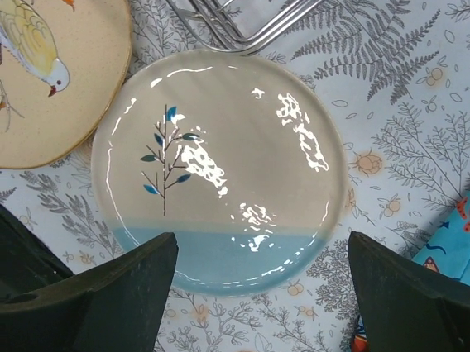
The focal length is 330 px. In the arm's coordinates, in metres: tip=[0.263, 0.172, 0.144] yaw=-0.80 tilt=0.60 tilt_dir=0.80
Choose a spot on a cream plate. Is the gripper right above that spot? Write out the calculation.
Cream plate: pixel (218, 152)
Where the gripper would land: (268, 180)
Error right in the picture ≈ -0.041 m
Error up in the picture ≈ 0.023 m
Picture right, in the arm's axes = (cos(yaw), sin(yaw)) = (cos(-0.80), sin(-0.80)) = (0.697, -0.717)
Picture up, in the arm's axes = (-sin(yaw), cos(yaw)) = (0.717, 0.697)
Move = error right × picture right + error up × picture up = -0.041 × (0.697, -0.717) + 0.023 × (0.717, 0.697) = (-0.012, 0.045) m
New position = tip + move = (0.263, 0.172) + (-0.012, 0.045) = (0.251, 0.217) m
Distance to move = √((-0.012)² + 0.045²) = 0.047 m
Lined up (within 0.02 m)? 0.047 ≥ 0.02, so no
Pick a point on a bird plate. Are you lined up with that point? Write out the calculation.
Bird plate: pixel (64, 55)
Where the gripper would land: (268, 180)
Error right in the picture ≈ -0.151 m
Error up in the picture ≈ 0.097 m
Picture right, in the arm's axes = (cos(yaw), sin(yaw)) = (cos(-0.80), sin(-0.80)) = (0.697, -0.717)
Picture up, in the arm's axes = (-sin(yaw), cos(yaw)) = (0.717, 0.697)
Move = error right × picture right + error up × picture up = -0.151 × (0.697, -0.717) + 0.097 × (0.717, 0.697) = (-0.036, 0.176) m
New position = tip + move = (0.263, 0.172) + (-0.036, 0.176) = (0.227, 0.348) m
Distance to move = √((-0.036)² + 0.176²) = 0.180 m
Lined up (within 0.02 m)? 0.180 ≥ 0.02, so no
